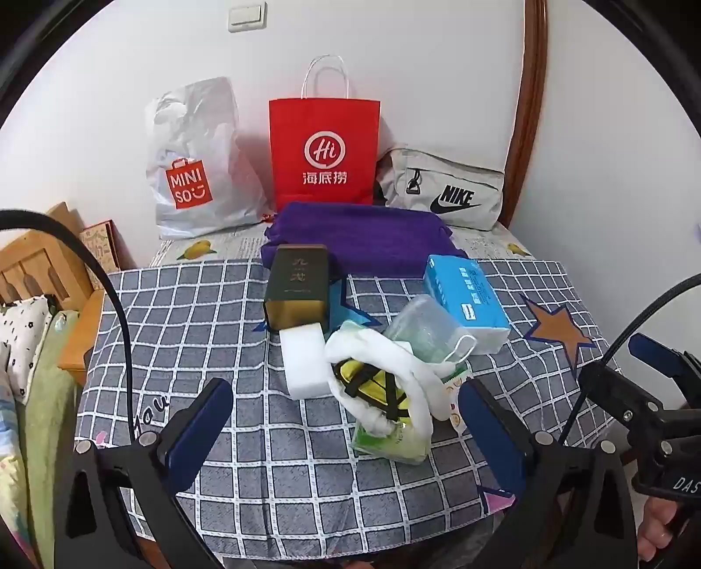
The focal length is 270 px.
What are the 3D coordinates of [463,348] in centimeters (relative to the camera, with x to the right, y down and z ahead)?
(13.6, 5.2, 28.9)

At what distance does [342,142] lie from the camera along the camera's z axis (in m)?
0.489

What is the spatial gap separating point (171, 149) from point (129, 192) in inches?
14.33

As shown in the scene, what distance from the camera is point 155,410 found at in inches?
9.47

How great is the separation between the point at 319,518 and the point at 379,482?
0.069 m

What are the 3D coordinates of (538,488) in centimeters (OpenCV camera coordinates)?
(5.0, 4.8, 4.4)

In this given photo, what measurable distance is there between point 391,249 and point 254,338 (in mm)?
303

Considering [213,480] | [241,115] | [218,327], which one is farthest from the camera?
[241,115]

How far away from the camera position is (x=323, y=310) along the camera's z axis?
1.067 feet

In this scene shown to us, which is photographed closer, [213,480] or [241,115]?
[213,480]

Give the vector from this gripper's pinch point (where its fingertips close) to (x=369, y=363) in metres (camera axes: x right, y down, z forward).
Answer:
(0.022, 0.022, 0.120)

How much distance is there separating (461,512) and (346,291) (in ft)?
1.113

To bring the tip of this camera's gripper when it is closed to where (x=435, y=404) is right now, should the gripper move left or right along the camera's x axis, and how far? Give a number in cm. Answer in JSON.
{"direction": "right", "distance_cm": 8.5}

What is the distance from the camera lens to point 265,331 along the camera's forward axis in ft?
1.128

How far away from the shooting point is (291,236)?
0.475 meters

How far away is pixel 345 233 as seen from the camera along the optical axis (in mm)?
532

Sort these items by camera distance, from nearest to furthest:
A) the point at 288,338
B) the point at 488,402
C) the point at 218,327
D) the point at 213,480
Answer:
the point at 488,402 < the point at 213,480 < the point at 288,338 < the point at 218,327

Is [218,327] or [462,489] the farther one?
[218,327]

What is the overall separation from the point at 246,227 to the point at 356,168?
0.900ft

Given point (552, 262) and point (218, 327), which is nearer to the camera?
point (218, 327)

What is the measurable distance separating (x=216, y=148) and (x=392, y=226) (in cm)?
39.7

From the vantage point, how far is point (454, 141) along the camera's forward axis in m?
0.632

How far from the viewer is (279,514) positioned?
0.190 meters

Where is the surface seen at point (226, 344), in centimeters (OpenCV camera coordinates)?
(-15.7, 5.4, 32.7)

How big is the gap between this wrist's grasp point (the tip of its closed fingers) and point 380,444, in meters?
0.146

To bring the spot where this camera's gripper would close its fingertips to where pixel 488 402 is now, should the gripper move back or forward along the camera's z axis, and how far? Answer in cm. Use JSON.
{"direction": "back", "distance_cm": 4.6}

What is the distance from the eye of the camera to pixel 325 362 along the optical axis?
0.908 ft
